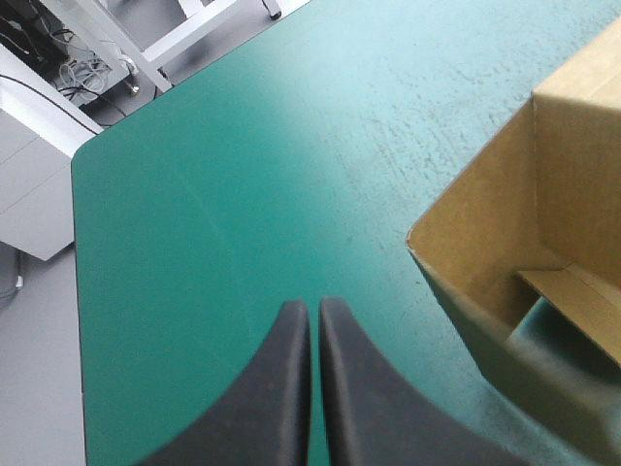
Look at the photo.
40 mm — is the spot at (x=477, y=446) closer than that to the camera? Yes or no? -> no
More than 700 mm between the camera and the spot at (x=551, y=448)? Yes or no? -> no
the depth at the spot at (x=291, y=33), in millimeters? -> In this image, the depth of the spot at (x=291, y=33) is roughly 646 mm.
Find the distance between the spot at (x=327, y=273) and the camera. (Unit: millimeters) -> The z-distance from the camera to the spot at (x=327, y=273) is 454 mm.
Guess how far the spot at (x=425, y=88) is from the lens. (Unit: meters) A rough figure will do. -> The estimated depth of the spot at (x=425, y=88) from the camera is 0.51 m.
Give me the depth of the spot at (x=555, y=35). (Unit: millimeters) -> Along the camera's viewing axis, the spot at (x=555, y=35) is 479 mm out.
